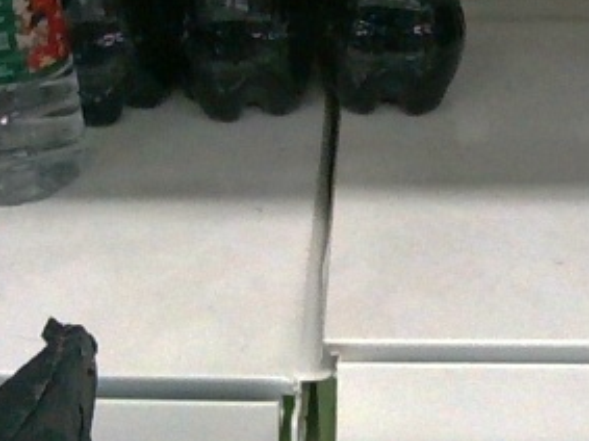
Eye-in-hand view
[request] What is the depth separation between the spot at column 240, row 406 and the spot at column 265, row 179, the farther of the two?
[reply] Around 106 millimetres
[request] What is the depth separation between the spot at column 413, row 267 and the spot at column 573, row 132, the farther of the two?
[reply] Around 84 millimetres
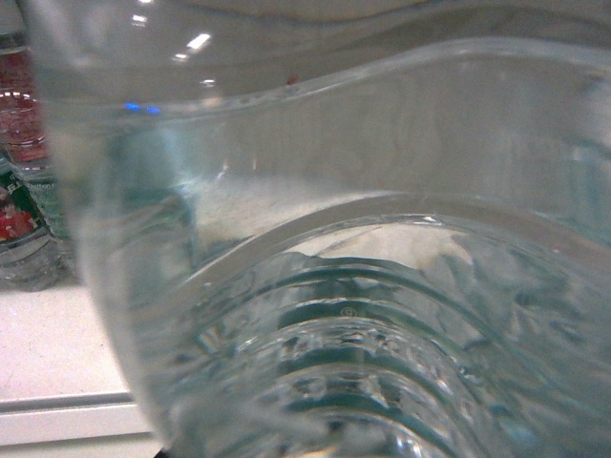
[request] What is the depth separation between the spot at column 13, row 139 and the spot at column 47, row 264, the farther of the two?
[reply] Around 84 millimetres
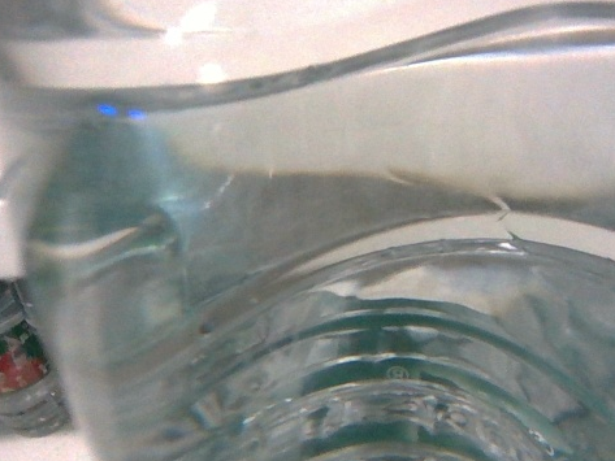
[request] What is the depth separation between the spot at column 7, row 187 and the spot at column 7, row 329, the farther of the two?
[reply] Around 158 millimetres
